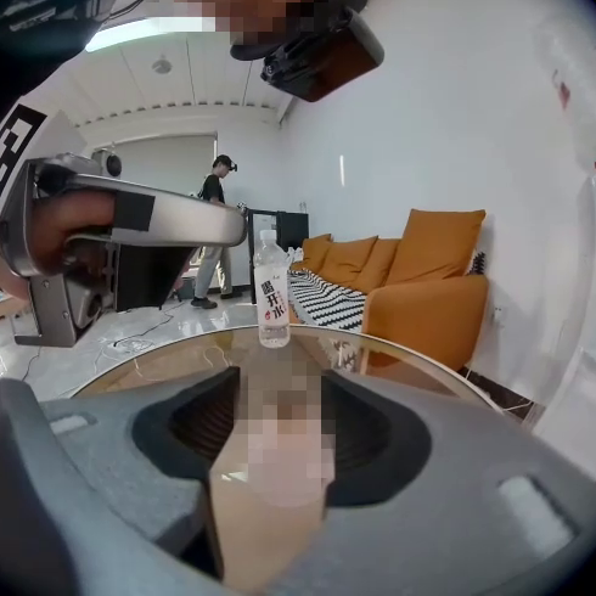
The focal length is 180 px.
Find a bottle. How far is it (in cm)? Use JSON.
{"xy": [270, 265], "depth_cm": 34.3}
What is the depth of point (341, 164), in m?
1.479
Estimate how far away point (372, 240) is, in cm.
109.2
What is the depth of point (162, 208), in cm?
9.3
